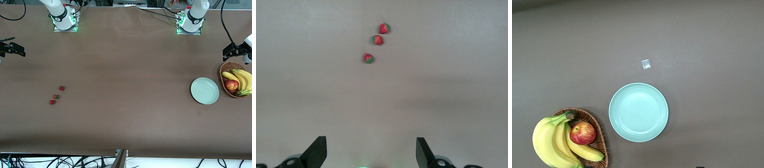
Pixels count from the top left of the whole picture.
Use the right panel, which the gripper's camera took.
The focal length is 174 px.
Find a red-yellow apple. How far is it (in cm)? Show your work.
Position in the image: (582, 132)
Edge pixels: (574, 125), (591, 142)
Size in pixels = √((591 − 574)² + (142 − 125)²) = 24 px
Physical size ≈ 7.8 cm
Depth = focal length × physical size / size in pixels = 174 × 7.8 / 24 = 56.6 cm
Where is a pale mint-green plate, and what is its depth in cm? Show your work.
Position in the image: (638, 112)
Edge pixels: (617, 91), (659, 133)
Size in pixels = √((659 − 617)² + (133 − 91)²) = 59 px
Physical size ≈ 19.8 cm
Depth = focal length × physical size / size in pixels = 174 × 19.8 / 59 = 58.4 cm
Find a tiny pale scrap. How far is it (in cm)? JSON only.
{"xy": [646, 64], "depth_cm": 58.1}
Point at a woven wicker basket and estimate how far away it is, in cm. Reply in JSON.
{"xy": [603, 152], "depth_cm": 59.4}
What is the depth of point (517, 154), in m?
0.639
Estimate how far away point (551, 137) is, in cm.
51.7
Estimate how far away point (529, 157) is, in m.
0.637
